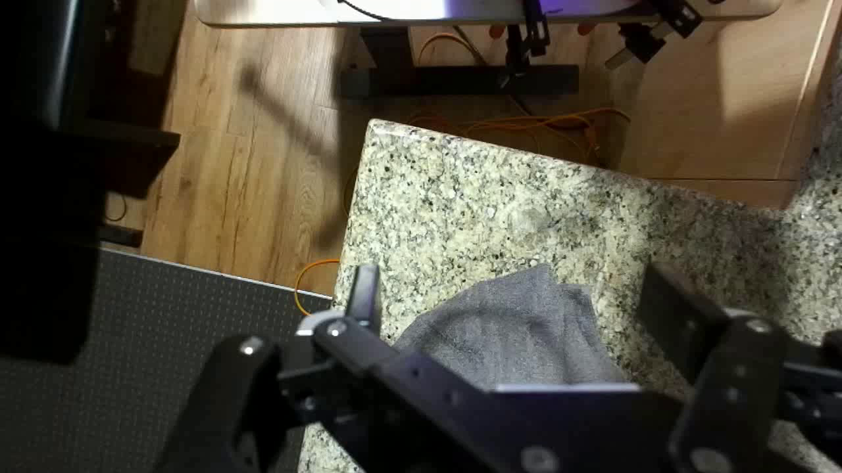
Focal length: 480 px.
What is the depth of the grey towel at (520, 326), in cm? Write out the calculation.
Real span ≈ 25.5 cm
Edge pixels: (402, 333), (596, 322)
Span in the image = √((596 − 402)² + (333 − 322)²) = 194 px
Depth = focal length × real span / span in the image = 480 × 25.5 / 194 = 63.1 cm
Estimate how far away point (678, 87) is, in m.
1.125
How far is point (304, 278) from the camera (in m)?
1.520
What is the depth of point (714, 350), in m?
0.102
